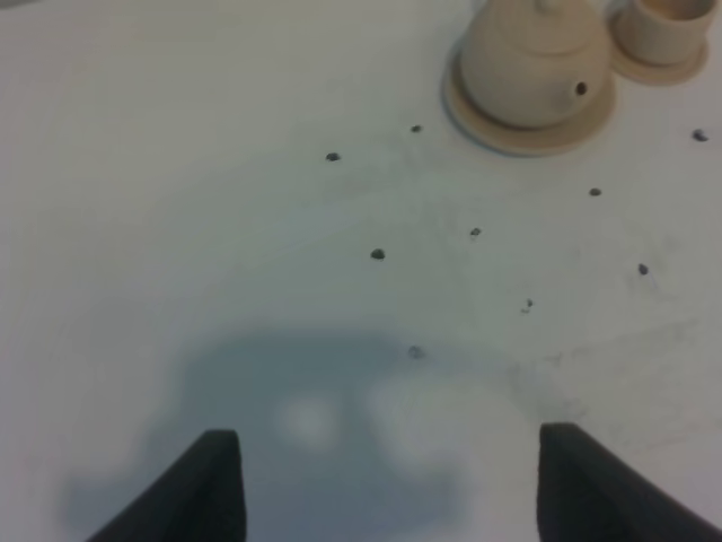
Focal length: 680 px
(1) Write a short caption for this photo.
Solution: Tan teapot and cup on a pale surface
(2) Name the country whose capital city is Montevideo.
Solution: Montevideo is the capital of Uruguay.
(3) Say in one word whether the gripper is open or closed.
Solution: Open
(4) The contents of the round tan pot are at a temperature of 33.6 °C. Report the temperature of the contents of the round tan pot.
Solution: The contents of the round tan pot are at 33.6 °C.
(5) What is the teapot at (530,62)'s position relative to the fingertips, in the tool frame? No need to be exact.
Solution: right by 9 cm / up by 3 cm / forward by 29 cm
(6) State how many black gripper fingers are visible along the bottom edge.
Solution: There are two black gripper fingers.
